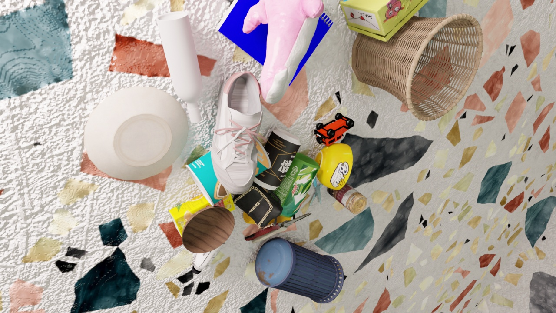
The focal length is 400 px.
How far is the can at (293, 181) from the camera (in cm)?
96.4
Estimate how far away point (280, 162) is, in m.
0.87
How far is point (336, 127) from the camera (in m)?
0.96
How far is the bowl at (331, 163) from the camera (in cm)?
99.2
